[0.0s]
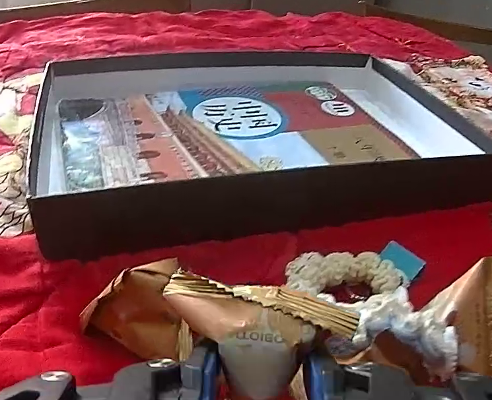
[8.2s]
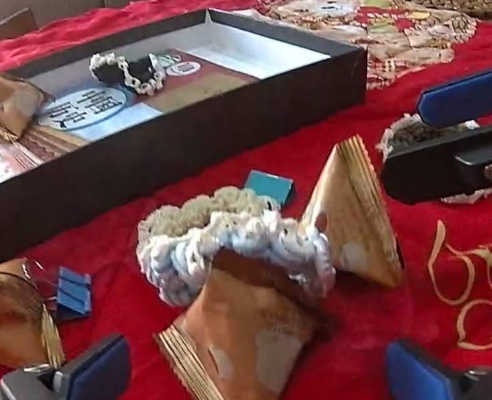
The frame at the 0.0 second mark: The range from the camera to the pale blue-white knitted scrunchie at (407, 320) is 16.3 cm.
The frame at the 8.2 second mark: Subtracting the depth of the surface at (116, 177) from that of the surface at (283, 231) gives -10.3 cm.
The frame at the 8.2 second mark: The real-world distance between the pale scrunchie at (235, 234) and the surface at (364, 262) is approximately 6.4 cm.
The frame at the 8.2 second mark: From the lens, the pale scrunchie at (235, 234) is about 14.6 cm away.
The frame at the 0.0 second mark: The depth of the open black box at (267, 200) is 27.3 cm.
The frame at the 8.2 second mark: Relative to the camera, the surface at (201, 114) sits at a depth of 26.6 cm.
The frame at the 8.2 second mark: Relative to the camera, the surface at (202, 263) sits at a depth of 14.5 cm.
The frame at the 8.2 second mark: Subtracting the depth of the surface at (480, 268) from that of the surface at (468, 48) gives 25.4 cm.
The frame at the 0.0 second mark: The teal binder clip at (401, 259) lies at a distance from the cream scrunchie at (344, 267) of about 4.1 cm.
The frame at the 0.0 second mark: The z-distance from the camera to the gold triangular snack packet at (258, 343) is 13.0 cm.
